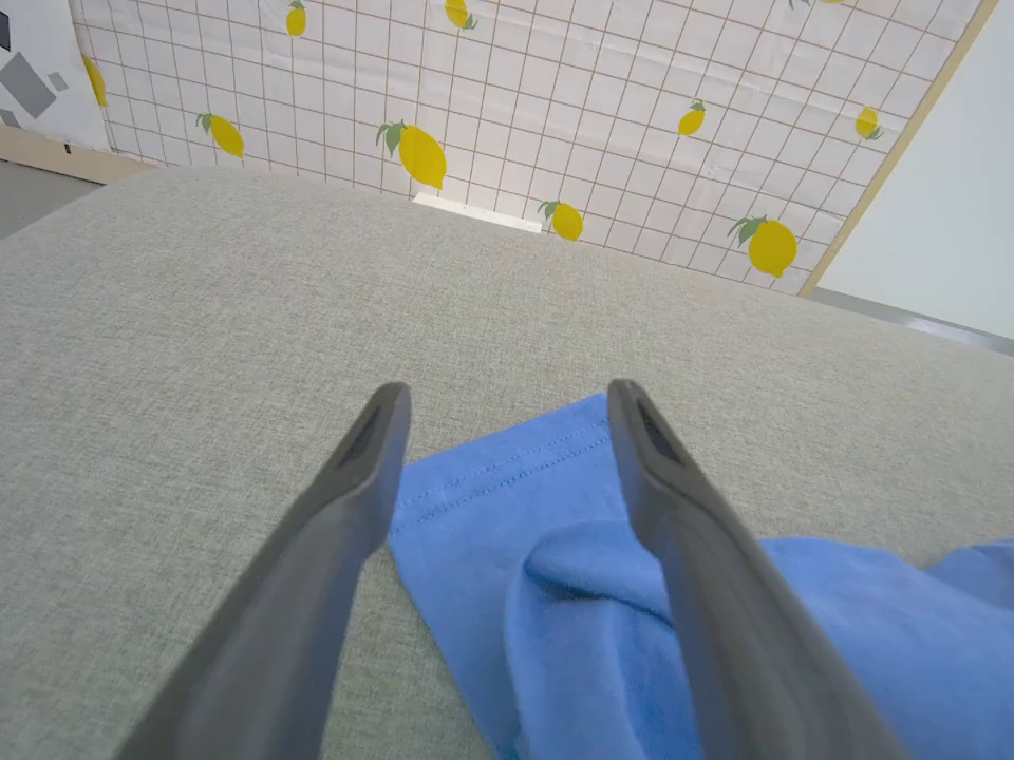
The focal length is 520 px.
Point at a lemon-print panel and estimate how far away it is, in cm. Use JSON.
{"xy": [501, 105], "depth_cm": 78.6}
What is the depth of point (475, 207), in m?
0.89
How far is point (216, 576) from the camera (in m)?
0.15
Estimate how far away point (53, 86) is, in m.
0.87
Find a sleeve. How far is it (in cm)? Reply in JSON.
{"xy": [574, 632], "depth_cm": 14.4}
